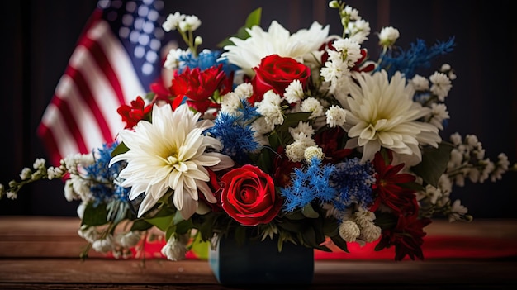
The physical width of the white chrysanthemum at pixel (170, 159) comes out to 4.9 inches.
The camera sees the blue ceramic vase at a depth of 38.4 inches.
The object referred to as the blue ceramic vase is roughly 4.9 inches long.
